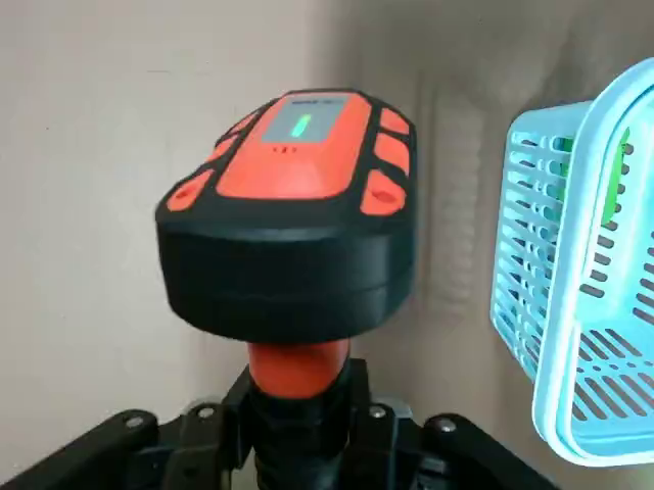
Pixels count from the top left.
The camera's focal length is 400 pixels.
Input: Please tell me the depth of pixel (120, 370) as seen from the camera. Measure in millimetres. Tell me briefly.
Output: Pixel (120, 370) has a depth from the camera of 478 millimeters.
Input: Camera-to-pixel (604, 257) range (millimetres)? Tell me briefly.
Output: Pixel (604, 257) appears at a camera distance of 471 millimeters.
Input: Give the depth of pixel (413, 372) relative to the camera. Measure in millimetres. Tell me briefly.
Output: Pixel (413, 372) sits 508 millimeters from the camera.
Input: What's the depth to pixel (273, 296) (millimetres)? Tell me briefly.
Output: The z-distance from the camera to pixel (273, 296) is 82 millimeters.
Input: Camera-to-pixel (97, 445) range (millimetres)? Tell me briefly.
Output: Measured from the camera, pixel (97, 445) is 94 millimeters away.
